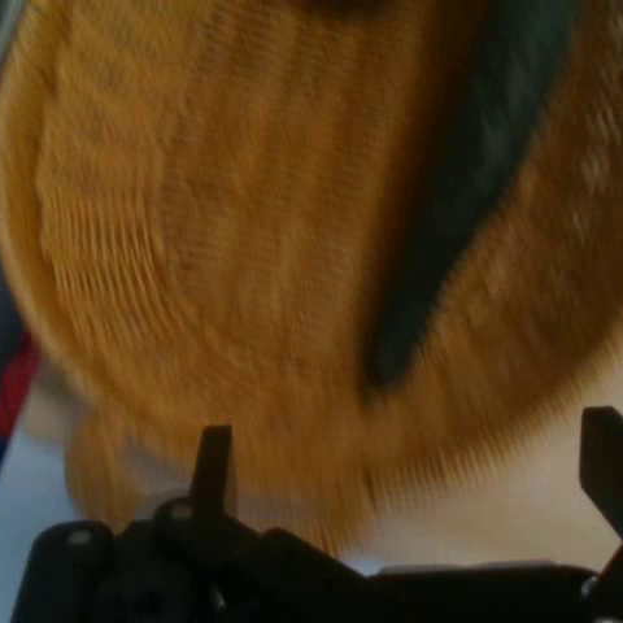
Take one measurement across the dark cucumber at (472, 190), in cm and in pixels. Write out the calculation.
Physical size ≈ 3.4 cm
Edge pixels: (423, 172), (500, 201)
Size in pixels = √((500 - 423)² + (201 - 172)²) = 82 px
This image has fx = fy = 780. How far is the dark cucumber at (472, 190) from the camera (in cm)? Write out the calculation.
Distance = focal length × physical size / size in pixels = 780 × 3.4 / 82 = 32.3 cm
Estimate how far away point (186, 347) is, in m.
0.342
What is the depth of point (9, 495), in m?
0.367
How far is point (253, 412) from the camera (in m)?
0.336
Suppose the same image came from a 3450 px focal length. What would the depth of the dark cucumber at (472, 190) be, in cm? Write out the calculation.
Distance = focal length × physical size / size in pixels = 3450 × 3.4 / 82 = 143.0 cm
